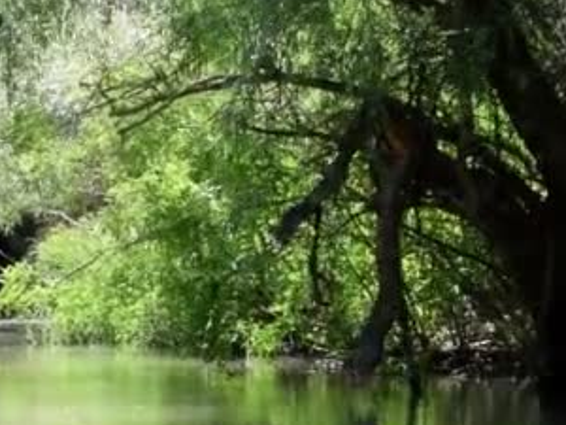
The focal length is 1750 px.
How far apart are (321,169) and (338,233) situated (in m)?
1.07

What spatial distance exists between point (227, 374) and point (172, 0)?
6.24m

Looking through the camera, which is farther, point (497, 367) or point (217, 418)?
point (497, 367)

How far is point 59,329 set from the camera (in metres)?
26.9

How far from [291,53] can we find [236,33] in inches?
18.7

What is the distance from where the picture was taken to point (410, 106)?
15402 mm

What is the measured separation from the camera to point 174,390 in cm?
1846

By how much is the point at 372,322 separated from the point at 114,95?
355cm

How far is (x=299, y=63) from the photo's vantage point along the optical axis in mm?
14809

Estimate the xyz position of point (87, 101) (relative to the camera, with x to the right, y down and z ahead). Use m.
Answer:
(-1.85, -1.06, 16.80)

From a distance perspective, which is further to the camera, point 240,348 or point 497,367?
point 240,348

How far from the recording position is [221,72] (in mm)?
15799

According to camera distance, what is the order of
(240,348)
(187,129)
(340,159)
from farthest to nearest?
(240,348) > (187,129) > (340,159)

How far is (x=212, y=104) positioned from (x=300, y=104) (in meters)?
1.79

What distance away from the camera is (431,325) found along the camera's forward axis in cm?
1908

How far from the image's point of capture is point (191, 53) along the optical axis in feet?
51.5

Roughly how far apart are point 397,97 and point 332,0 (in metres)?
1.43

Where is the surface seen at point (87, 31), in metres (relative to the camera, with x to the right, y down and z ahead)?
(-1.82, -1.69, 16.51)

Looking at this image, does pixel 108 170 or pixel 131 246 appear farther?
pixel 108 170

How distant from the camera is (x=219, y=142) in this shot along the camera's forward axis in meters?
16.2

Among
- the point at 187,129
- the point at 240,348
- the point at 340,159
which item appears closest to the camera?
the point at 340,159

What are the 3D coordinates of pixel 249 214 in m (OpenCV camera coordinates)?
(-0.32, 0.02, 17.13)

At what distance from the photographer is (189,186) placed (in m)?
20.3
